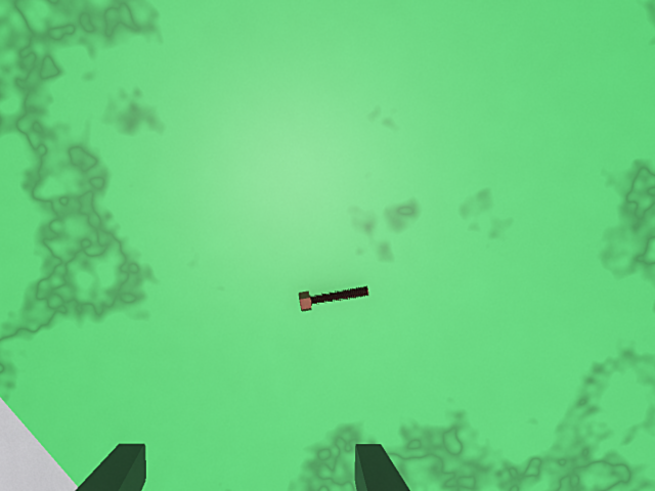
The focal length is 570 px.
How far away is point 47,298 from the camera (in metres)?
0.197

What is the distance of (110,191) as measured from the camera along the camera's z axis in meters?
0.193

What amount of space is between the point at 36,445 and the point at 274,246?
0.388ft

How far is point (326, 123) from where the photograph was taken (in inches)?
7.67

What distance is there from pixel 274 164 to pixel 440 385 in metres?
0.102

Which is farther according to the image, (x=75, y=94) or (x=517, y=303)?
(x=517, y=303)

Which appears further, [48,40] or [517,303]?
[517,303]

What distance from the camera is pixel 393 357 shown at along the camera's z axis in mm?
210

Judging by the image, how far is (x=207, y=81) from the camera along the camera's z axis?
18.9cm

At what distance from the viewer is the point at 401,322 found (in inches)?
8.21

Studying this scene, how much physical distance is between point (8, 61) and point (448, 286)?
170 mm

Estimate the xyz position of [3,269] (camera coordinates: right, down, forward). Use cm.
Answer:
(-11.4, 0.9, 19.4)

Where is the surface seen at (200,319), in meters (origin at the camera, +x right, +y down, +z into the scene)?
(-0.046, 0.027, 0.202)

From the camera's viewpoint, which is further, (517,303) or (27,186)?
(517,303)

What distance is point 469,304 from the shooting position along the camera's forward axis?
20.9cm

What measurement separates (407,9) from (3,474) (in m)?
0.223

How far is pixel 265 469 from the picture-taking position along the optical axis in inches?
8.42
